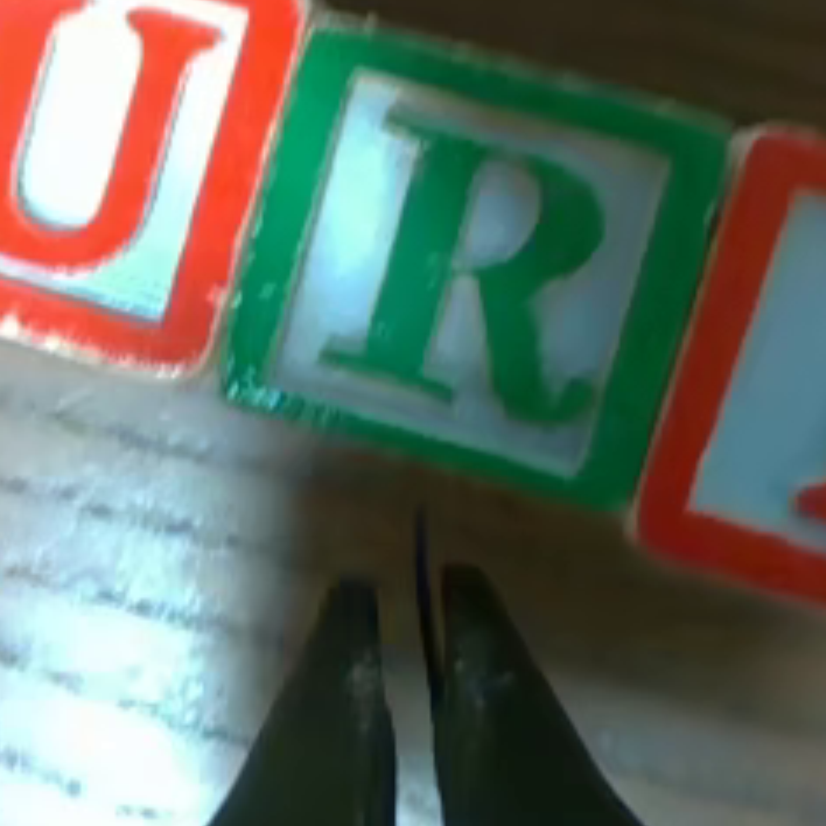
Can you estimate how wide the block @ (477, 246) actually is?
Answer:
1.2 in, roughly.
